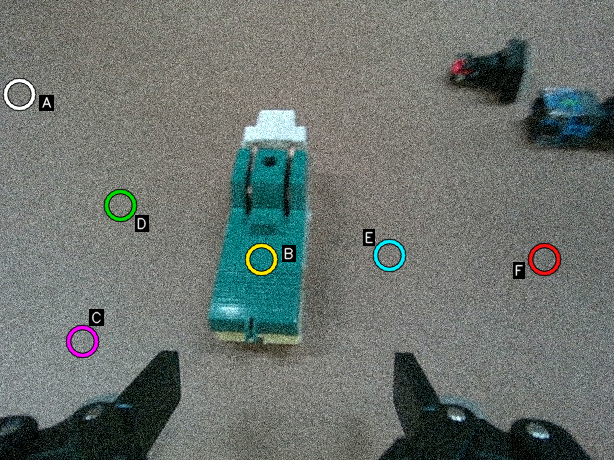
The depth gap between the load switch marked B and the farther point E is 38mm.
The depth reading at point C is 199mm.
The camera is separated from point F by 232mm.
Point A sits 331mm from the camera.
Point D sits 256mm from the camera.
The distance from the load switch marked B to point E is 84mm.
